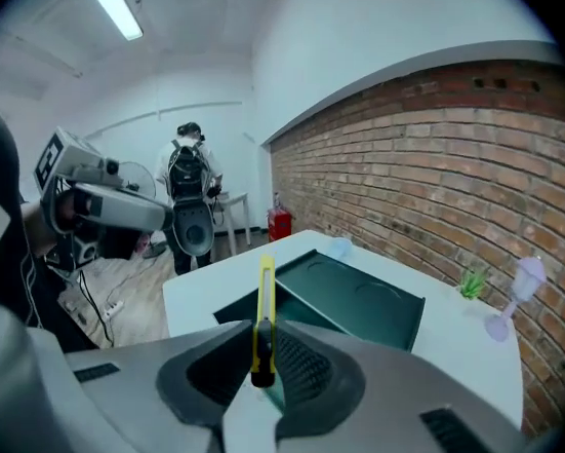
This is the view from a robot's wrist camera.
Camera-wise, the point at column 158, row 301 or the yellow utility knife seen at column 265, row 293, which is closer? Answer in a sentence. Of the point at column 158, row 301 and the yellow utility knife seen at column 265, row 293, the lower depth value goes to the yellow utility knife seen at column 265, row 293.
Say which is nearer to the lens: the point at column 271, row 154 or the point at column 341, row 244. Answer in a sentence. From the camera's viewpoint, the closer of the point at column 271, row 154 and the point at column 341, row 244 is the point at column 341, row 244.
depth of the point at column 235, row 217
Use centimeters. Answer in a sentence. From the lens, the point at column 235, row 217 is about 236.2 centimetres away.
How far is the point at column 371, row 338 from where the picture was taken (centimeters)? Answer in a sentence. The depth of the point at column 371, row 338 is 14.8 centimetres.
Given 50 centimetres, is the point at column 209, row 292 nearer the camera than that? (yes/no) yes
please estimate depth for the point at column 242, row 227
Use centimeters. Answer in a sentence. The range from the camera to the point at column 242, row 227 is 247.1 centimetres.
